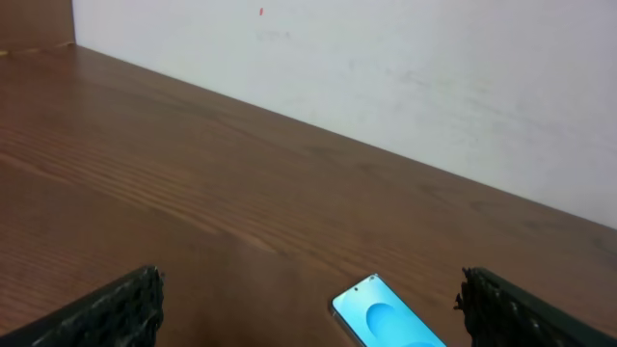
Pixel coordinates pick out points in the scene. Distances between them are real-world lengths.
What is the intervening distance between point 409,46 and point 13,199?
556mm

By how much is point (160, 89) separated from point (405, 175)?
46.2cm

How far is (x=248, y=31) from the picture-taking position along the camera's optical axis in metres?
0.551

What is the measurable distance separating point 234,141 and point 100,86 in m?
0.242

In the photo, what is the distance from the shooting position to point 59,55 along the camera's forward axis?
21.62 inches

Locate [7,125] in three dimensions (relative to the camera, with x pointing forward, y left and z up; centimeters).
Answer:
(35.8, 35.1, 5.6)

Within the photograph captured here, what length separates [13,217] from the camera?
0.266m

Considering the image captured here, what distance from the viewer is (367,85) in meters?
0.569

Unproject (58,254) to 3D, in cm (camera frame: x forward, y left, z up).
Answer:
(25.0, 20.4, -6.5)

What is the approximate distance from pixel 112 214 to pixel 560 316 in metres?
0.338

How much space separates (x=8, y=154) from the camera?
1.059 feet

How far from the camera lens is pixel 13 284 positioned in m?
0.224

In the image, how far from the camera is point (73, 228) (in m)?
0.274

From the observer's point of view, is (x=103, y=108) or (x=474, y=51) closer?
(x=103, y=108)

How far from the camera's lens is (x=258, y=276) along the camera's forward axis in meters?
0.291

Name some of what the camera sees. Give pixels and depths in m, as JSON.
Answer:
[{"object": "phone", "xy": [389, 316], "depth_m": 0.286}, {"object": "white wall", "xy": [387, 87], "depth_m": 0.566}]

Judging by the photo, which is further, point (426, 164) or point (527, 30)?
point (426, 164)

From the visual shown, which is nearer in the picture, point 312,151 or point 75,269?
point 75,269
